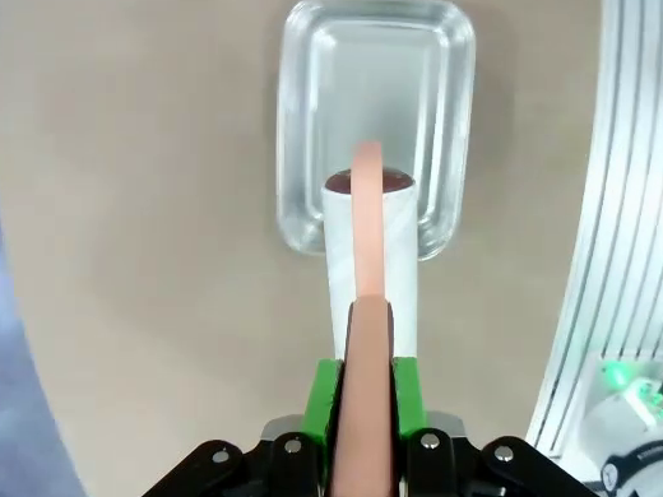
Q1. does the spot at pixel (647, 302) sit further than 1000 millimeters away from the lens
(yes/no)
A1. No

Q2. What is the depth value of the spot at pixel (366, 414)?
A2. 118 millimeters

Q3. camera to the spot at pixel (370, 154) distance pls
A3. 178 millimeters

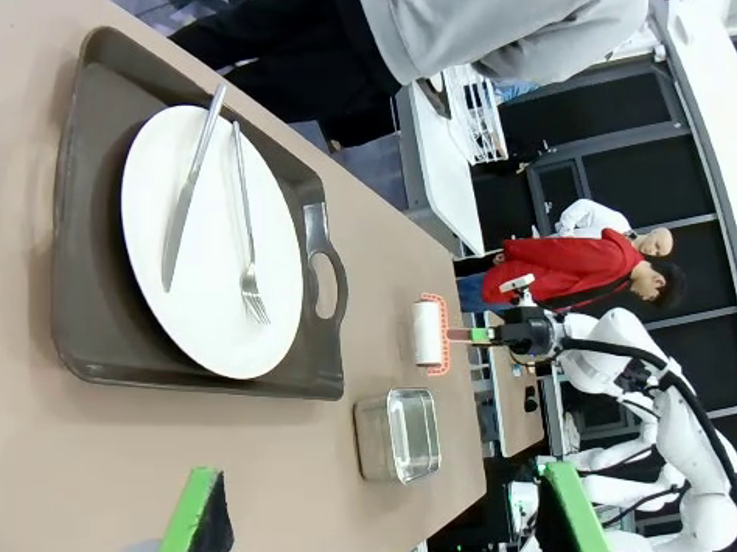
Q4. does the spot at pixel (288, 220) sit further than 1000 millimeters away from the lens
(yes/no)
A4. No

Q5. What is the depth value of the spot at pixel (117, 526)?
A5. 340 millimeters

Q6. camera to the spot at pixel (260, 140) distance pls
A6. 602 millimeters

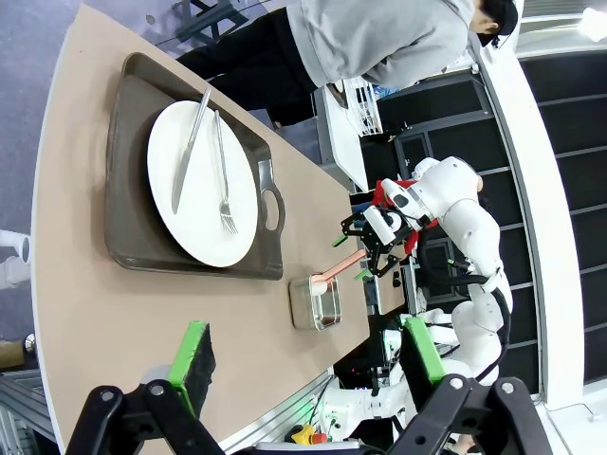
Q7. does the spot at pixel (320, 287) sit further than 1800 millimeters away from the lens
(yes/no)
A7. No

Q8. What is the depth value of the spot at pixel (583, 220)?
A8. 3371 millimeters

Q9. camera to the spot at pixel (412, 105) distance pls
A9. 4788 millimeters

